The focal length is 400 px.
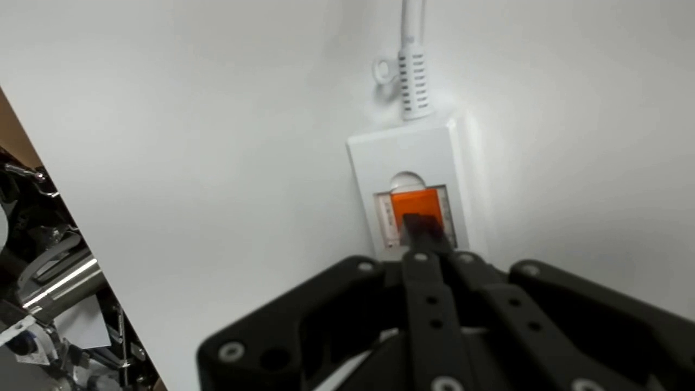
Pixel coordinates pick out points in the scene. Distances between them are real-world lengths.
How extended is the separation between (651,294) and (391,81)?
155mm

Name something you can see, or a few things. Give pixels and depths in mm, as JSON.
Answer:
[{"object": "orange switch", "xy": [417, 202], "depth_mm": 170}]

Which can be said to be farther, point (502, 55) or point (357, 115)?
point (357, 115)

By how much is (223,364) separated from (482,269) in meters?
0.08

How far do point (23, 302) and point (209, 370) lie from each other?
0.86m

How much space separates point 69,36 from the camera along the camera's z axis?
0.26 meters

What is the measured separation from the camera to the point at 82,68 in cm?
26.9

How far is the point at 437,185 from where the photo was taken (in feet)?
0.55

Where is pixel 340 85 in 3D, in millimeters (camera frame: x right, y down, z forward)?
(-5, -58, 206)

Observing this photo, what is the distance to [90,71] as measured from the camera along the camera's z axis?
0.875ft

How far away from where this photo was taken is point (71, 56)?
26.9 centimetres

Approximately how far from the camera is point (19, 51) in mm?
286

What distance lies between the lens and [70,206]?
1.064ft

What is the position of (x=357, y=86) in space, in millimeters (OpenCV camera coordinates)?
(4, -57, 203)

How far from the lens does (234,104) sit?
0.23 m

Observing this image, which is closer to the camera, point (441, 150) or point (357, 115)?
point (441, 150)

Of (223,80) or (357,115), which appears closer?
(357,115)

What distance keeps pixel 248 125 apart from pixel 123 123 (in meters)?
0.10
